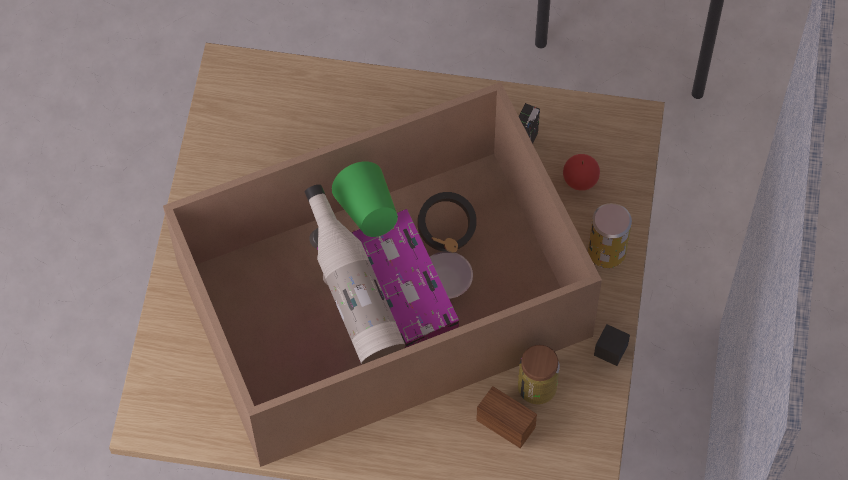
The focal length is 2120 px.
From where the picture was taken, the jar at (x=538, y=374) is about 342 centimeters away.
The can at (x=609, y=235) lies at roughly 352 centimeters from the camera.
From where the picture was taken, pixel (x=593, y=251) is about 360 centimeters away.
